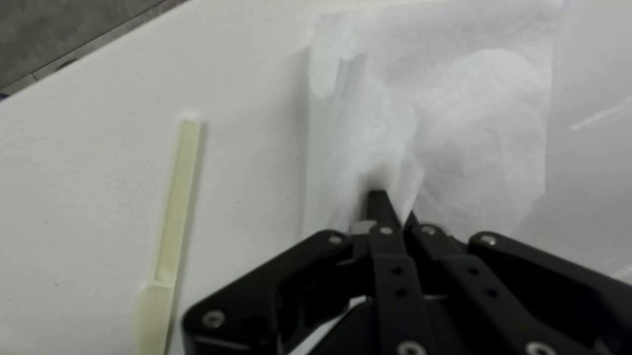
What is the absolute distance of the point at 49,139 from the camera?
0.495 feet

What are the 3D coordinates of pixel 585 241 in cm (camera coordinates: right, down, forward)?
(13.4, 3.1, 18.2)

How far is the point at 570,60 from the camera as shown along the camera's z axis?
0.154m

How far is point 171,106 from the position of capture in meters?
0.150

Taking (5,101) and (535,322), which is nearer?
(535,322)

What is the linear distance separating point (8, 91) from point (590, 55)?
1.218 metres

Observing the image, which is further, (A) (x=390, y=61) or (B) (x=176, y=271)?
(B) (x=176, y=271)

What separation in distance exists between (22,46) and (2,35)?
0.048 metres

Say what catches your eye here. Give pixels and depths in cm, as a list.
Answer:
- pale plastic knife (176, 207): 16.3 cm
- countertop (99, 187): 15.8 cm

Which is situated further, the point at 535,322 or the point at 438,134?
the point at 438,134

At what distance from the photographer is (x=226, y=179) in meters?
0.161

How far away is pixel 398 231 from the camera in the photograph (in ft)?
0.418

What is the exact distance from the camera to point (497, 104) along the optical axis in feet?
0.512

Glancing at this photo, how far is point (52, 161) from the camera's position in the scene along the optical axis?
15.4 cm

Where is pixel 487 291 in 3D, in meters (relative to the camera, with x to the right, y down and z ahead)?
(0.042, 0.028, 0.089)

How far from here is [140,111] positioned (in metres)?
0.150

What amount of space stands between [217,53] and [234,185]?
5.6cm
